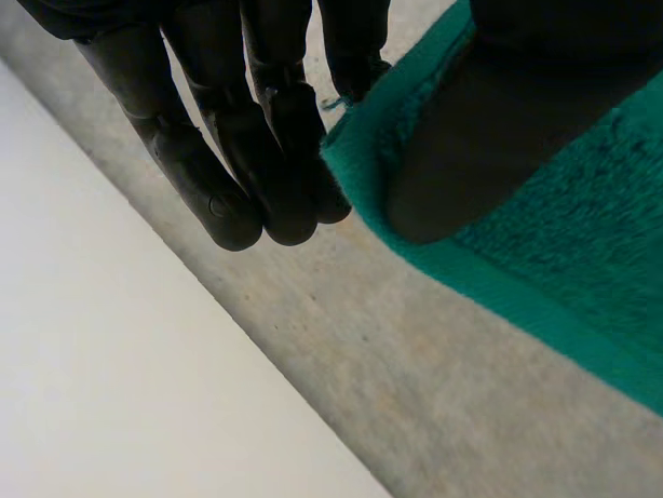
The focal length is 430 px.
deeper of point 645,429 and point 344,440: point 344,440
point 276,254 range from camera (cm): 62.8
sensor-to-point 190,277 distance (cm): 69.1
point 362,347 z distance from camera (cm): 57.9
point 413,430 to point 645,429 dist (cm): 26.0
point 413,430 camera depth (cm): 54.8
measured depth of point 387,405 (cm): 56.2
